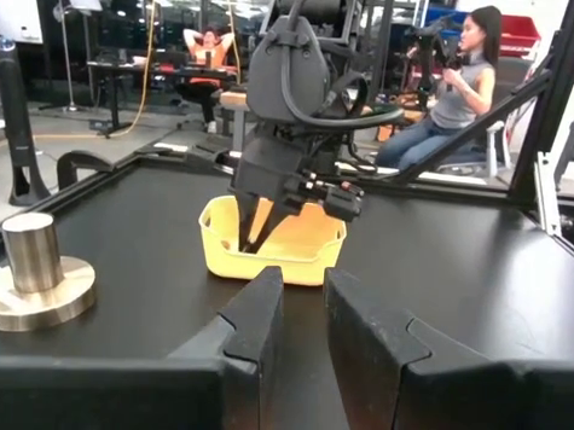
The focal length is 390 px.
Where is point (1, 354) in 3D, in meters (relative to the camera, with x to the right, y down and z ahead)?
(-0.251, 0.123, 0.327)

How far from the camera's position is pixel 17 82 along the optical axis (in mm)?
2540

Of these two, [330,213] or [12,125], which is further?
[12,125]

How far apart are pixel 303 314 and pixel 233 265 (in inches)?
4.04

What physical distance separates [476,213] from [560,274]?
235mm

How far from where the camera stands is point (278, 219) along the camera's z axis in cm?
40.3

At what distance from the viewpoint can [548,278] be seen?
56.7 cm

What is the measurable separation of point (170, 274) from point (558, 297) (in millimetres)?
499

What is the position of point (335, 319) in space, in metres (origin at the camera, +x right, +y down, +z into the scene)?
(0.011, 0.024, 0.092)

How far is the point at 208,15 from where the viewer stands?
3970 millimetres

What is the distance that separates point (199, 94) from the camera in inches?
153.81

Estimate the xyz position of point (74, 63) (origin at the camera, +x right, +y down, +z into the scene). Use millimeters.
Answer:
(-2399, -1710, 4281)

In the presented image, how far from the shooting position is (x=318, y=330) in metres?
0.405

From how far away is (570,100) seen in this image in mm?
716

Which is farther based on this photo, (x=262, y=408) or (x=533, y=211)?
(x=533, y=211)

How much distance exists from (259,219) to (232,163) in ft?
0.246

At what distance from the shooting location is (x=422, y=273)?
54.4 centimetres

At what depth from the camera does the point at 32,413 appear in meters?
0.035

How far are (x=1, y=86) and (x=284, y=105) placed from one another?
300.5 cm

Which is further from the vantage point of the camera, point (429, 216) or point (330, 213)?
point (429, 216)

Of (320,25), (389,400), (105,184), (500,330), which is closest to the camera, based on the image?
(389,400)

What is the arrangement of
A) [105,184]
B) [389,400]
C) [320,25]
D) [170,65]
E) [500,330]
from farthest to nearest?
1. [170,65]
2. [105,184]
3. [500,330]
4. [320,25]
5. [389,400]

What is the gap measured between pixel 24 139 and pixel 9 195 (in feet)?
1.415
